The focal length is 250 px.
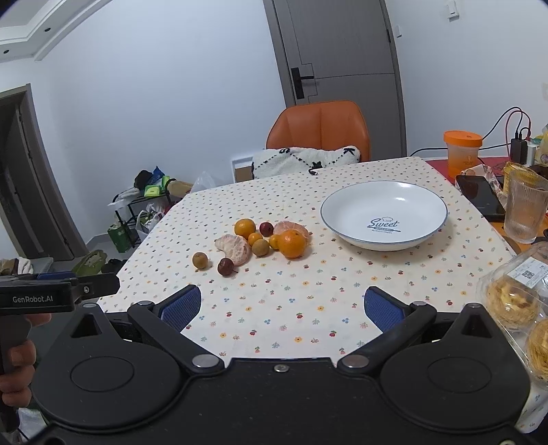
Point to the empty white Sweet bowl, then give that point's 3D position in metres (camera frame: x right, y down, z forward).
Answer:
(384,209), at (0.183, -0.029, 0.432)

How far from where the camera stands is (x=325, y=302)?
0.956 ft

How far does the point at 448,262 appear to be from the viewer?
294 mm

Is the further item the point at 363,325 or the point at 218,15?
the point at 218,15

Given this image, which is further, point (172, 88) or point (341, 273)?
point (172, 88)

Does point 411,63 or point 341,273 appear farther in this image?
point 411,63

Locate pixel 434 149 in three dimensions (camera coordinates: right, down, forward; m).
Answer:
(0.950, -0.474, 1.335)

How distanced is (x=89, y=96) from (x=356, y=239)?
257.3 cm

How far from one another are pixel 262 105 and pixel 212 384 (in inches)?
75.37

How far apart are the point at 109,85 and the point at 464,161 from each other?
2.46m

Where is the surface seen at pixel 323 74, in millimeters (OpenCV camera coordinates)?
(296, -1079, 1577)

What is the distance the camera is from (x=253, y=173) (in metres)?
1.12

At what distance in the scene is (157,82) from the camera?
1.62 m

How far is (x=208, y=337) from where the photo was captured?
27.5cm

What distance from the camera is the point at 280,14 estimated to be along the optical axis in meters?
1.35

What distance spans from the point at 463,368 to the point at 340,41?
6.465 feet

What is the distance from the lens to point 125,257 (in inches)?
78.39

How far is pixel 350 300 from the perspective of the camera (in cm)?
28.5
